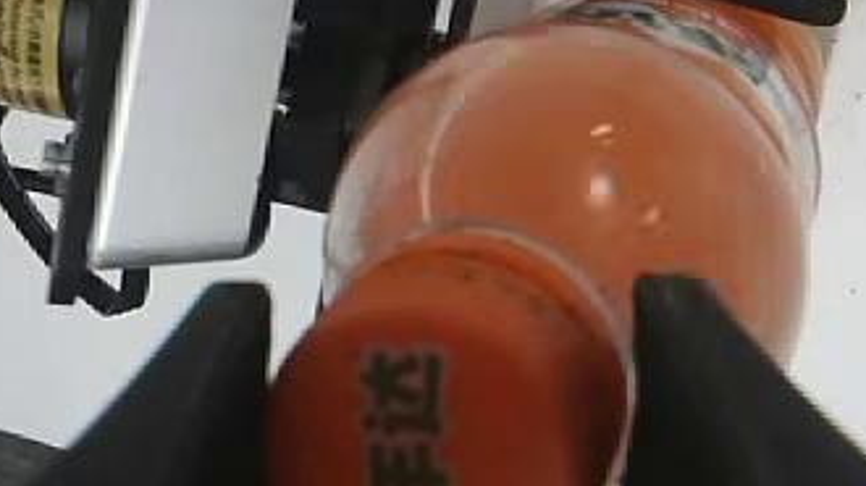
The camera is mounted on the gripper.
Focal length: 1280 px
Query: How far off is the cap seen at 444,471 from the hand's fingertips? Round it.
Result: 0.02 metres
